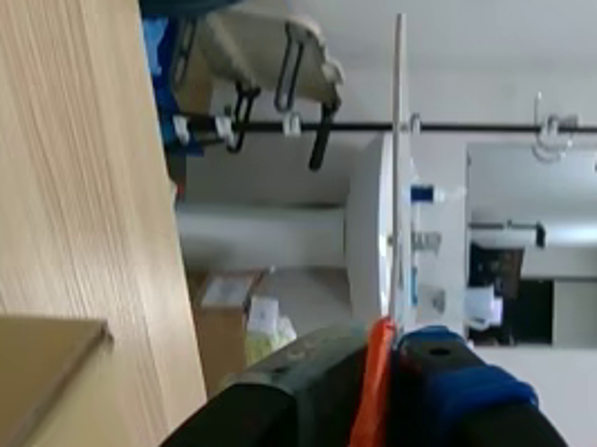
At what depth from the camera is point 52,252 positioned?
15.51 inches

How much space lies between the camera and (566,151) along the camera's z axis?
2.417 meters

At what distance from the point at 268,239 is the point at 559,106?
35.10 inches

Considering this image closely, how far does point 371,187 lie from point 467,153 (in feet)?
1.544

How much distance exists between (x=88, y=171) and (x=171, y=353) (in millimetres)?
151

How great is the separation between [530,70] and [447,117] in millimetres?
264

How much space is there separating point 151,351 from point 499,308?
214.6 centimetres

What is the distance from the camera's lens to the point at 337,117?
251.4 cm

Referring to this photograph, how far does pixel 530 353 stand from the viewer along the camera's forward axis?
7.829 ft

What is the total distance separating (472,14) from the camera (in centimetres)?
210.1

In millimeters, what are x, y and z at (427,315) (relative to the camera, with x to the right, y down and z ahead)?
(361, 256, 2438)

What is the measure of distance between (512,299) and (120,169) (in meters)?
2.312

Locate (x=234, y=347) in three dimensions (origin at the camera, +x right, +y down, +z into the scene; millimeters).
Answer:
(-143, 288, 2080)

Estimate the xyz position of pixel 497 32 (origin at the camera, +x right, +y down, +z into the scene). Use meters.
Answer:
(0.489, -0.470, 2.173)

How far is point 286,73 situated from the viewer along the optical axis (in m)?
2.013

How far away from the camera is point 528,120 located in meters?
2.446

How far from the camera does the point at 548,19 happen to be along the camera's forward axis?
2071mm

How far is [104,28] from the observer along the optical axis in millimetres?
451
